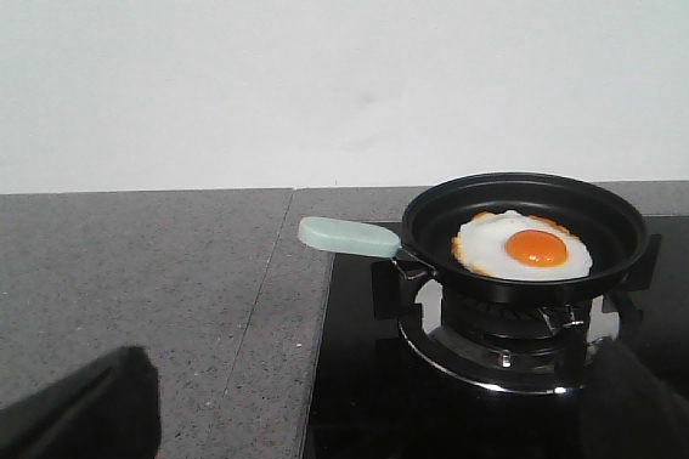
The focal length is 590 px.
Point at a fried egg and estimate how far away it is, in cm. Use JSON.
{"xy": [508, 245], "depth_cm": 41.4}
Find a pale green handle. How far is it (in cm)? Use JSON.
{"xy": [322, 233], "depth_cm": 34.2}
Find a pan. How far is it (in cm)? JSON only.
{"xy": [609, 225], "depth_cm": 44.3}
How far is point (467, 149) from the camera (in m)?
0.680
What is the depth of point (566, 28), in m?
0.612
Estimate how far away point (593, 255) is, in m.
0.433
